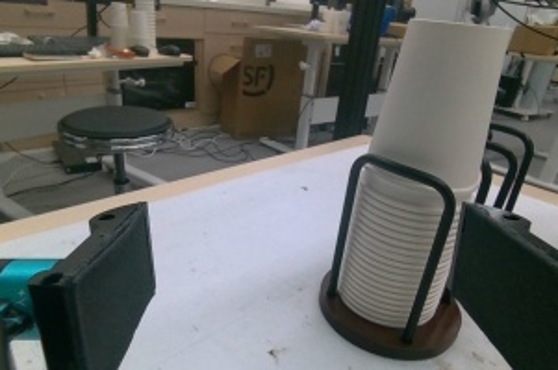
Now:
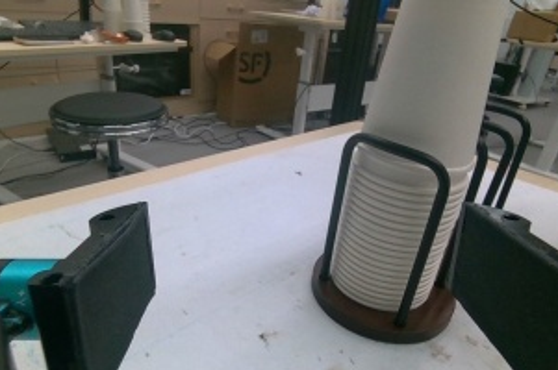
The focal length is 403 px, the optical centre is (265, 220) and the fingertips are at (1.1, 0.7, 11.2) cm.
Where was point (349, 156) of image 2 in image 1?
[356, 176]
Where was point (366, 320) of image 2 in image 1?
[374, 337]
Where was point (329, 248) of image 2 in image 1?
[336, 265]
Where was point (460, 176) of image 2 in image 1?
[466, 196]
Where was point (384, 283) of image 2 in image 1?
[390, 300]
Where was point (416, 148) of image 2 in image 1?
[422, 171]
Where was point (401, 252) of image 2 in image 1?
[408, 270]
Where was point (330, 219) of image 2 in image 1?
[338, 236]
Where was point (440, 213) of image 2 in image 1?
[446, 232]
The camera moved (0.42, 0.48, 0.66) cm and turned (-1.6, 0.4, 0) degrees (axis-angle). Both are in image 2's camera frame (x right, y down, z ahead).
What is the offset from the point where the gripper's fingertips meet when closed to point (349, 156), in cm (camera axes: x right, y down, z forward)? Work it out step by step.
Match in image 1: (356, 176)
Lens distortion: small
Corrected for the turn = (356, 176) rotated by (1.6, -0.4, 0) degrees = (353, 165)
Parallax in y = 165 - 156 = 9 px, too small to triangulate
Depth by eye ≈ 25.5 cm
Right of the camera = (x - centre x) * depth / focal length = (349 - 265) * 25.5 / 403 = 5.3 cm
Down from the camera = (y - centre y) * depth / focal length = (156 - 220) * 25.5 / 403 = -4.0 cm
From the fingertips = (right, down, depth) - fingertips = (5.3, -4.0, 25.5) - (1.1, 0.7, 11.2) = (4.2, -4.7, 14.3) cm
If I closed now, would that point be between the fingertips? no
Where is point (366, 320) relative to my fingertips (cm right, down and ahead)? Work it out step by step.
Match in image 1: (374, 337)
Lens distortion: small
Corrected for the turn = (374, 337) rotated by (1.6, -0.4, 0) degrees = (370, 325)
Parallax in y = 325 - 320 = 5 px, too small to triangulate
Depth by eye ≈ 26.9 cm
Right of the camera = (x - centre x) * depth / focal length = (366 - 265) * 26.9 / 403 = 6.7 cm
Down from the camera = (y - centre y) * depth / focal length = (320 - 220) * 26.9 / 403 = 6.7 cm
From the fingertips = (right, down, depth) - fingertips = (6.7, 6.7, 26.9) - (1.1, 0.7, 11.2) = (5.6, 6.0, 15.7) cm
If I closed now, would that point be between the fingertips? no
